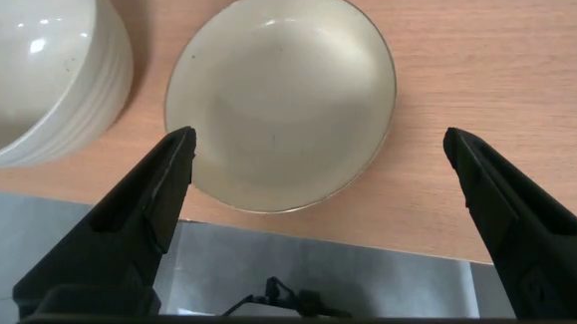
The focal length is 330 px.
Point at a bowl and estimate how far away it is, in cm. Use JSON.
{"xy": [282, 89], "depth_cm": 23.1}
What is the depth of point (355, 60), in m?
0.218
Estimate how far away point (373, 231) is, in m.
0.191
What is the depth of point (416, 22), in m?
0.224
